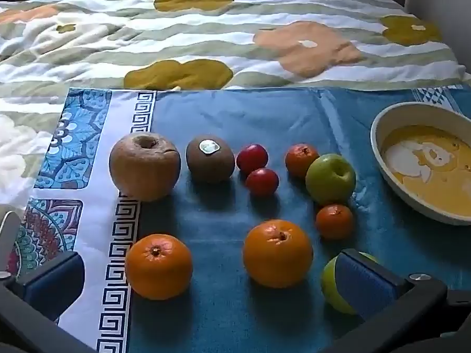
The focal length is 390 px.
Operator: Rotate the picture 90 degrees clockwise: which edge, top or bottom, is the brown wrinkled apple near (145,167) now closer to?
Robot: Top.
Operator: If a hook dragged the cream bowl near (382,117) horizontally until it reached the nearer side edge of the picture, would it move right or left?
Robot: Right.
